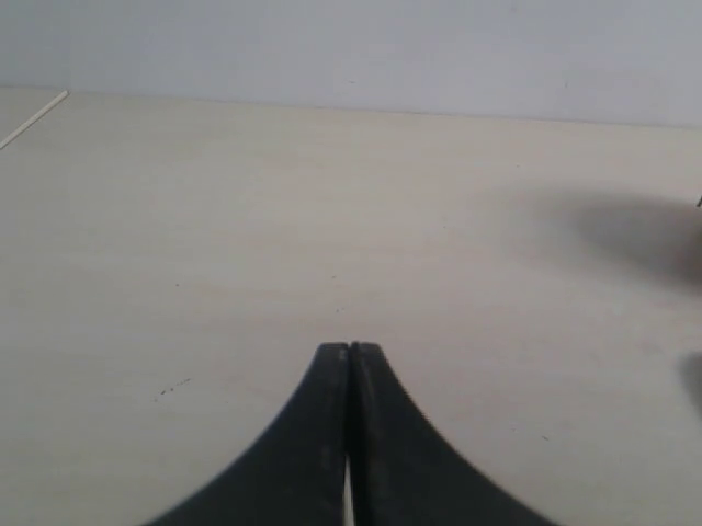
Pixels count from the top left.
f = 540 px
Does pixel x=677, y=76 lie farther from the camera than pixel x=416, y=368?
yes

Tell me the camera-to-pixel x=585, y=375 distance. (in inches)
13.4in

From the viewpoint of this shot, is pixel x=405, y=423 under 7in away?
yes

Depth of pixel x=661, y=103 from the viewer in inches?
25.4in

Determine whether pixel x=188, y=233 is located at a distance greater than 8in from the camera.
yes

